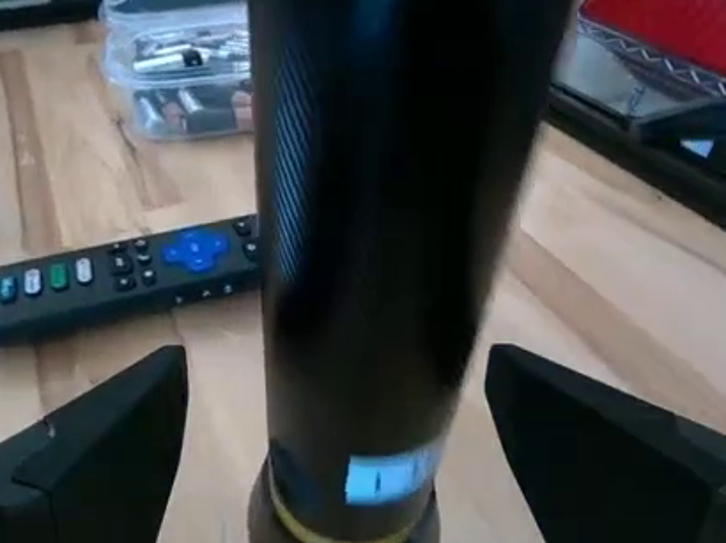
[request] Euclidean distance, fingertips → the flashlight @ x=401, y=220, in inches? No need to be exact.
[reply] The fingertips are 2 in from the flashlight @ x=401, y=220.
